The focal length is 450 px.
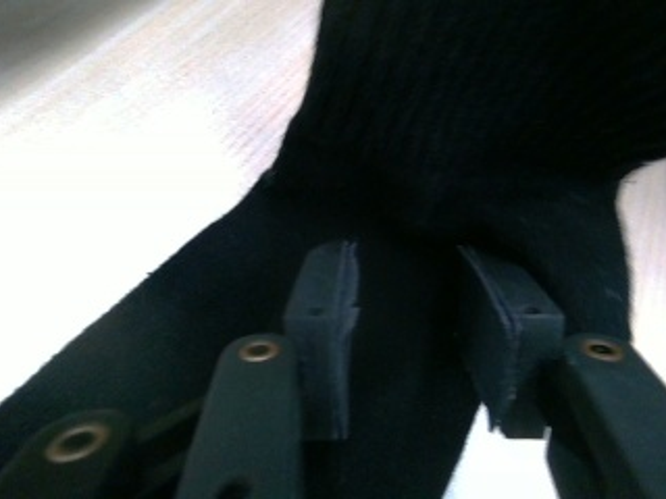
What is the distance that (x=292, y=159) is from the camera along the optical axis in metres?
0.104

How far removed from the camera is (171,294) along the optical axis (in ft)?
0.285

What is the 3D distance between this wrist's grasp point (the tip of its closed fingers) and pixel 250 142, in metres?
0.054

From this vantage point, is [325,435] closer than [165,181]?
Yes

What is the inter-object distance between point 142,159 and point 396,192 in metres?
0.061

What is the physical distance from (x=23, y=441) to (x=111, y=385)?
1.3 cm

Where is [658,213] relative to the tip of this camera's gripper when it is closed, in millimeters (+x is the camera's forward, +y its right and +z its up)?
(68, 120, 23)

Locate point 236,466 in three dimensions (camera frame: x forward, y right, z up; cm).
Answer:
(4.9, -1.0, -2.3)

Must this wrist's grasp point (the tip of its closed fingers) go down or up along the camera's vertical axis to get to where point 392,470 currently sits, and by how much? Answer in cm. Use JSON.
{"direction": "down", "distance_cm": 3.6}

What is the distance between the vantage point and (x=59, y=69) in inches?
4.45

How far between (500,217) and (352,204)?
0.034m

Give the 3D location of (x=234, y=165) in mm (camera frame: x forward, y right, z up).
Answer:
(119, -25, 22)

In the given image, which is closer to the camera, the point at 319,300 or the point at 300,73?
the point at 319,300

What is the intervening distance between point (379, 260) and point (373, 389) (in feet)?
0.093

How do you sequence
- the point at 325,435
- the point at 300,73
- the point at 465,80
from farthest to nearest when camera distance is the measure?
the point at 300,73 → the point at 465,80 → the point at 325,435

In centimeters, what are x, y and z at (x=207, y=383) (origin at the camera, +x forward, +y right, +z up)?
(8.3, -2.3, -2.4)

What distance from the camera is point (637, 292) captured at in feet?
0.513

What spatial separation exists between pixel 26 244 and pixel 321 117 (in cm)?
6.6

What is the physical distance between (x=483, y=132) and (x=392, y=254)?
34mm

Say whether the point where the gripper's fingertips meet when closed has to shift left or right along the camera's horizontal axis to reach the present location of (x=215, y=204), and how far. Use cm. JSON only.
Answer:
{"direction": "left", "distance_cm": 4.6}

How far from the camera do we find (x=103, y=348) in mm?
80

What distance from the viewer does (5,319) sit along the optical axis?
0.294 feet

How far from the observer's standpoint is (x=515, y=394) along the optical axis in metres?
0.072

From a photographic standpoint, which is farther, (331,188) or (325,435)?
(331,188)

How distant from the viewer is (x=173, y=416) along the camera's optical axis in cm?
6.7

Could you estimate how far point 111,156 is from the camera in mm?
109

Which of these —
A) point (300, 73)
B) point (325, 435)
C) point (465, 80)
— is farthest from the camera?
point (300, 73)
